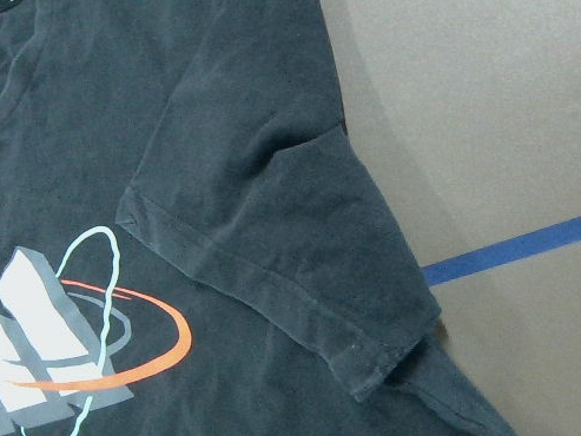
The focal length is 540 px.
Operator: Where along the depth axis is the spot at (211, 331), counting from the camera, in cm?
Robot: Depth: 29.6 centimetres.
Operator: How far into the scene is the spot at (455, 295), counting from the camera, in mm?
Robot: Roughly 249 millimetres.
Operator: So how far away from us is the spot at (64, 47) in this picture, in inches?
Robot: Its depth is about 13.9 inches.
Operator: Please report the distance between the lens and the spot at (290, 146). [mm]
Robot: That's 266 millimetres.
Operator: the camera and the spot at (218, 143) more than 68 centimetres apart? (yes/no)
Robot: No
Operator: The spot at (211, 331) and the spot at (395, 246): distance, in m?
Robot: approx 0.116 metres
